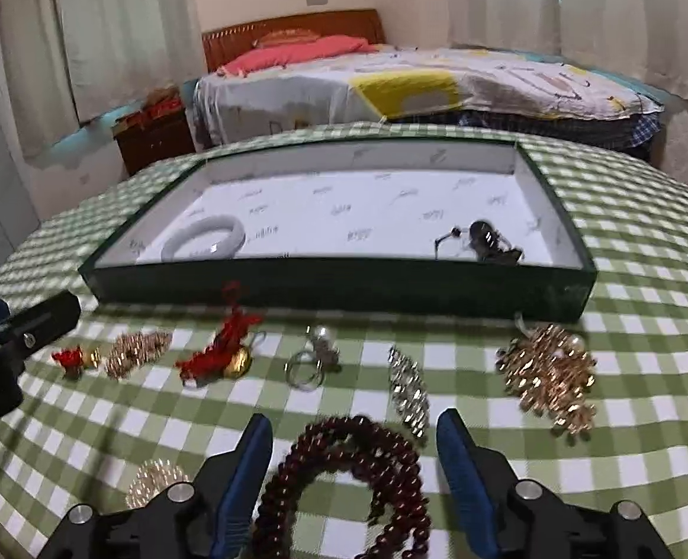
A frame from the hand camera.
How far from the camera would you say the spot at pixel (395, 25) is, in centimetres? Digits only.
226.7

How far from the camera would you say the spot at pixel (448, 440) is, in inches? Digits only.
3.9

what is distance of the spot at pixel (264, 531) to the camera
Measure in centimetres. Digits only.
9.6

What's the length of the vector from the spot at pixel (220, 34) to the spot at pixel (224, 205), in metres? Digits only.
2.386

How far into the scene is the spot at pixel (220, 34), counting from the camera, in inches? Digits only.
76.3

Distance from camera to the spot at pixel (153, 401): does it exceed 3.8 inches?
yes

